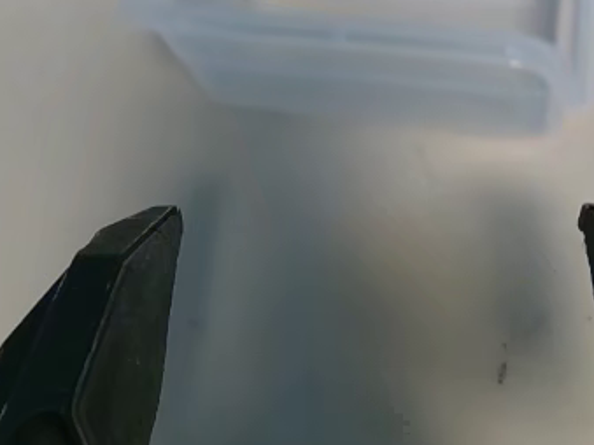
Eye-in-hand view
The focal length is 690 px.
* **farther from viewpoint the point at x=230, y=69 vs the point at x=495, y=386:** point at x=230, y=69
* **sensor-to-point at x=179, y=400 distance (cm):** 16.6
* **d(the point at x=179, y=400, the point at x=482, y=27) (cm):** 12.7
